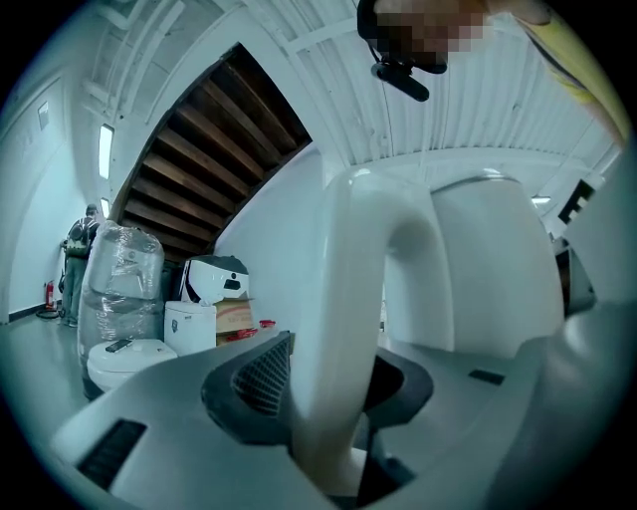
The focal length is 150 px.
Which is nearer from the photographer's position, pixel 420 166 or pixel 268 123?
pixel 268 123

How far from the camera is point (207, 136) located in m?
0.997

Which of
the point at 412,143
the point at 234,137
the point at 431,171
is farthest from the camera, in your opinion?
the point at 431,171

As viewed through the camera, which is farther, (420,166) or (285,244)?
(420,166)

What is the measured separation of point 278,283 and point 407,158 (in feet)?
7.523

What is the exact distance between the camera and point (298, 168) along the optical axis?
1.673 m

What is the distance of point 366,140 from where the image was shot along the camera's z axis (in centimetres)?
160.8

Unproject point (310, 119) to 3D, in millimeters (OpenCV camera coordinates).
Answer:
(-77, -1345, 1172)

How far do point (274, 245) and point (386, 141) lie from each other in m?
1.923

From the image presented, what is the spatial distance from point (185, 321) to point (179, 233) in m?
1.661

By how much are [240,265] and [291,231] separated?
58.7 centimetres

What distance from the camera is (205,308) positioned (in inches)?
28.33

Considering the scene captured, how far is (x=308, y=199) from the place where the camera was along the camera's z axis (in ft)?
4.798

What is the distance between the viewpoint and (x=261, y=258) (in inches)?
59.63

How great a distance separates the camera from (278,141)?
1438mm

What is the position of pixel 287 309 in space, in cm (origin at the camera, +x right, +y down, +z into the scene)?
(-26.6, 46.3, 124.4)

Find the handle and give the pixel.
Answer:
(348,330)

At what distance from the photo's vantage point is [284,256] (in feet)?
4.580
